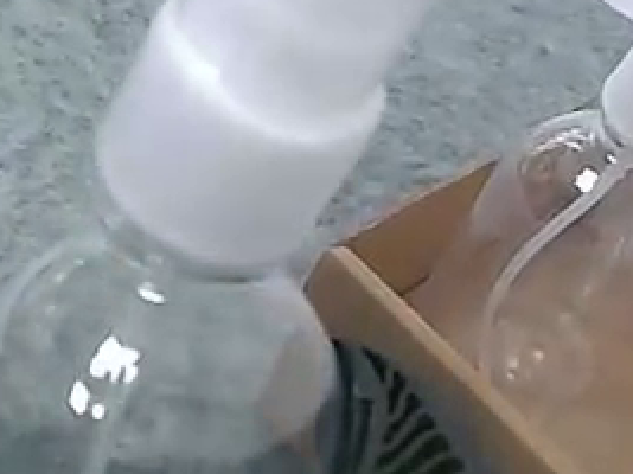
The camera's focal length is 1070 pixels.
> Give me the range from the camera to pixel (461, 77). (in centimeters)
Pixel (461, 77) sits about 41.4 centimeters away.
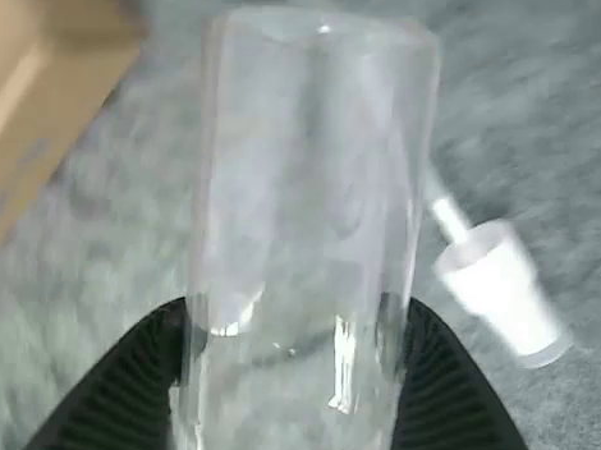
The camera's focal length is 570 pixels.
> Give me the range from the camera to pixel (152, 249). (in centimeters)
Pixel (152, 249) sits about 20.9 centimeters away.
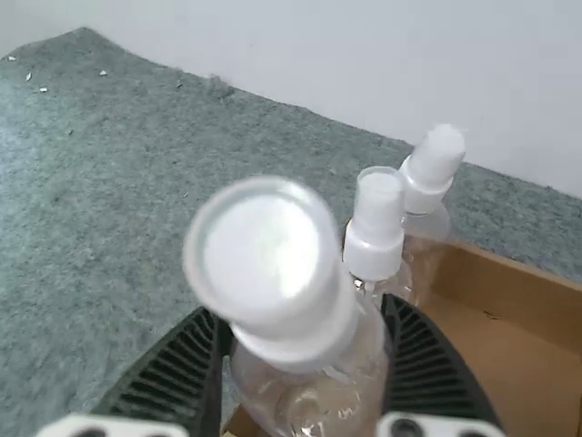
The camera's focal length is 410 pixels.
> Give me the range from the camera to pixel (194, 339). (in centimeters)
Pixel (194, 339) sits about 9.8 centimeters away.
